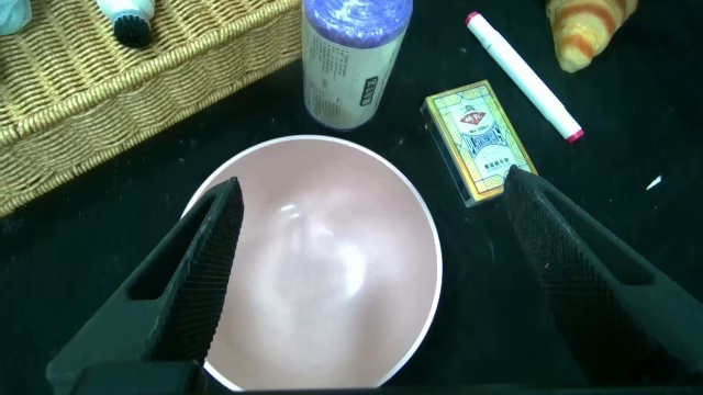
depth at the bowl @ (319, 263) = 25.8cm.
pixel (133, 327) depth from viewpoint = 6.6cm.
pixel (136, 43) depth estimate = 28.2cm.
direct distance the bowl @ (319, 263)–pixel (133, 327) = 19.5cm.
